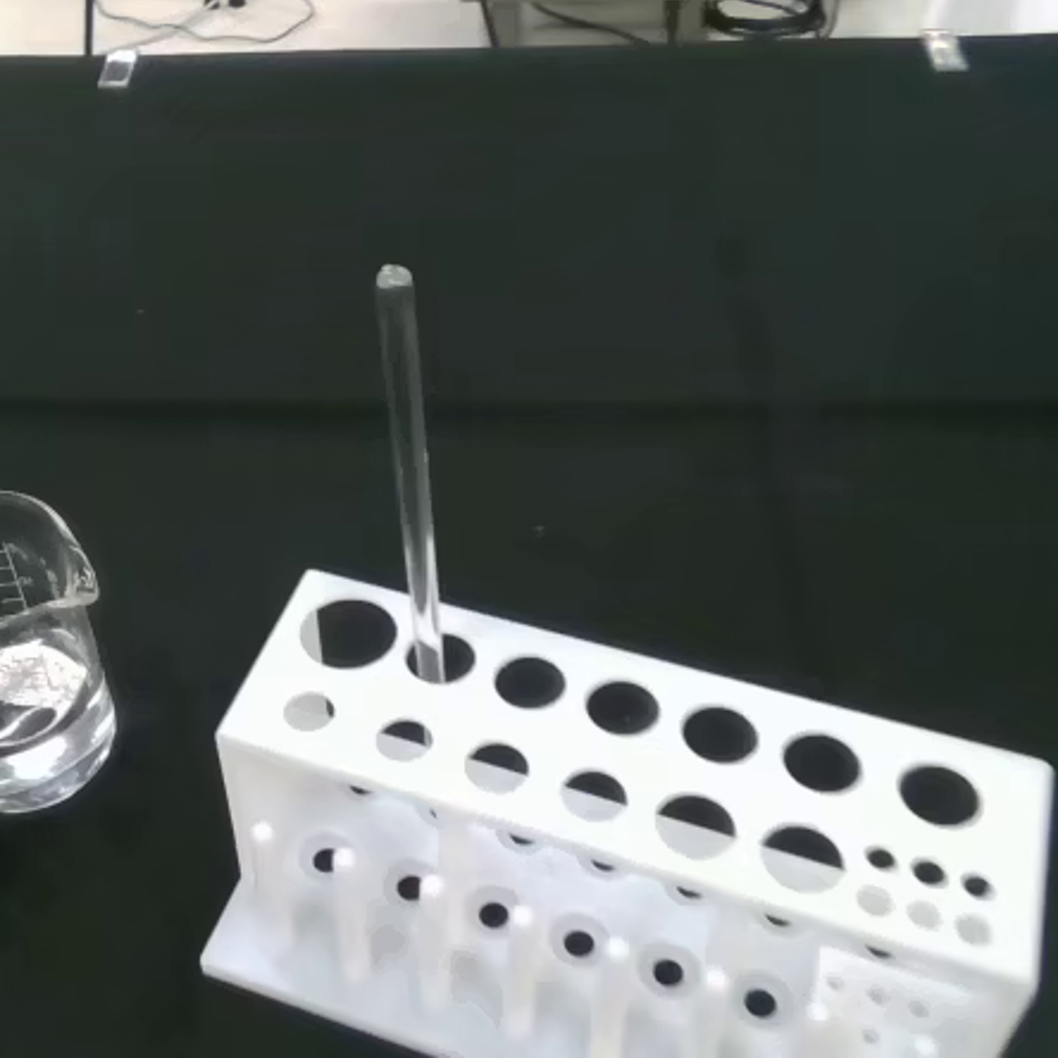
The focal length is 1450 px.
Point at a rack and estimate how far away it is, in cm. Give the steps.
Position in the image: (627, 847)
Opposite edges: (223, 773), (1034, 986)
Span in the image = sqrt((1034 - 223)^2 + (986 - 773)^2) = 839 px
True span ≈ 22.7 cm
Depth = focal length * true span / span in the image = 1450 * 22.7 / 839 = 39.2 cm
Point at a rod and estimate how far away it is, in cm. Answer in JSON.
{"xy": [411, 475], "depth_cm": 37.6}
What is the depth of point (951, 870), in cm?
38.8
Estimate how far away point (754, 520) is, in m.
0.604
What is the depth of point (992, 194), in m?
0.766
